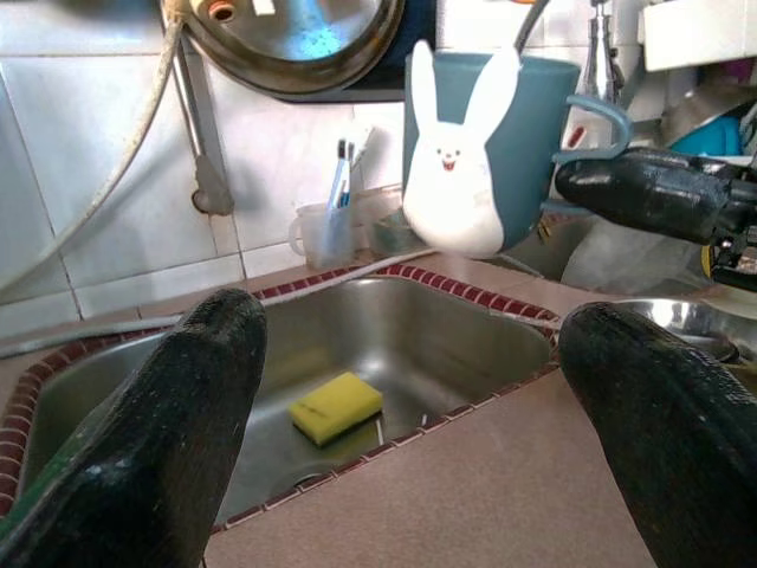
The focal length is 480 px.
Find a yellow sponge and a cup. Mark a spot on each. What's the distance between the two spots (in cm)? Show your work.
Yellow sponge: pixel (345, 401), depth ≈ 56.4 cm
Cup: pixel (327, 233), depth ≈ 61.0 cm
Gap across the image ≈ 20.6 cm
Depth gap = 61.0 - 56.4 = 4.6 cm
Straight-line distance = √(gap across the image² + depth gap²) = √(20.6² + 4.6²) = 21.1 cm
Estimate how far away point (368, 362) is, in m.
0.633
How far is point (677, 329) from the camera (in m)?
0.338
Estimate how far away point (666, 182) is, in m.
0.199
